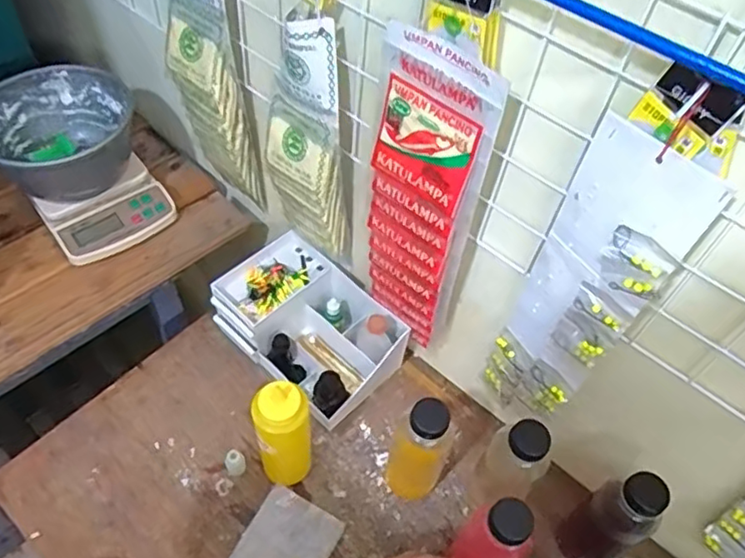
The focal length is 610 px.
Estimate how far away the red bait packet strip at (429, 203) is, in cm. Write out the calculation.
Edge pixels: (460, 38), (423, 346)
Real size ≈ 31.0 cm
Size in the image = √((460 - 423)² + (346 - 38)²) = 310 px
Depth = focal length · real size / size in the image = 610 · 31.0 / 310 = 61.0 cm
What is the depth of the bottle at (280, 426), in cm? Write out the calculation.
Edge pixels: (277, 380), (286, 486)
Real size ≈ 12.0 cm
Size in the image = √((286 - 277)² + (486 - 380)²) = 106 px
Depth = focal length · real size / size in the image = 610 · 12.0 / 106 = 69.1 cm
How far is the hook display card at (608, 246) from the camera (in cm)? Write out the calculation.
Edge pixels: (663, 143), (502, 405)
Real size ≈ 27.7 cm
Size in the image = √((663 - 502)² + (405 - 143)²) = 308 px
Depth = focal length · real size / size in the image = 610 · 27.7 / 308 = 54.9 cm
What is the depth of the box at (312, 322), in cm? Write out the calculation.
Edge pixels: (242, 262), (378, 388)
Real size ≈ 24.8 cm
Size in the image = √((378 - 242)² + (388 - 262)²) = 185 px
Depth = focal length · real size / size in the image = 610 · 24.8 / 185 = 81.8 cm
